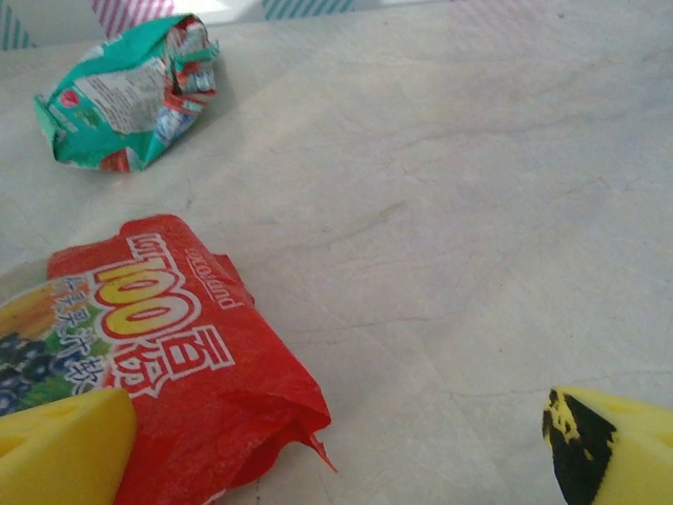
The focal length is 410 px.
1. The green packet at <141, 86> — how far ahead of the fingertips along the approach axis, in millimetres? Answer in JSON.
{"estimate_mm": 224}
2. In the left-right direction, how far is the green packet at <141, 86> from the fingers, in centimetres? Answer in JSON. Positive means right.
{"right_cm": -12.9}
